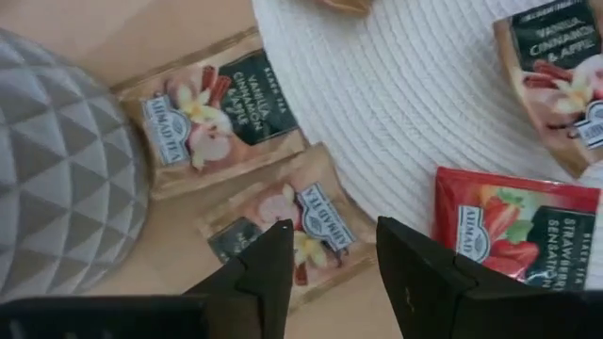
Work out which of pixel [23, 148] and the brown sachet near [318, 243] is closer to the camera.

Measured from the camera, the closer of pixel [23, 148] and the brown sachet near [318, 243] is pixel [23, 148].

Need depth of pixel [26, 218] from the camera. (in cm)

Pixel [26, 218] sits 8.4 centimeters from the camera.

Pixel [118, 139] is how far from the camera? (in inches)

Seen from the camera, pixel [118, 139] lies at a depth of 4.6 inches.

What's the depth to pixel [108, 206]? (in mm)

From where the picture was taken, pixel [108, 206] is about 117 millimeters away.

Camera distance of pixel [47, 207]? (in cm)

Pixel [47, 207] lies at roughly 8.9 centimeters from the camera.

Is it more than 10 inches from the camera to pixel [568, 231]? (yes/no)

No

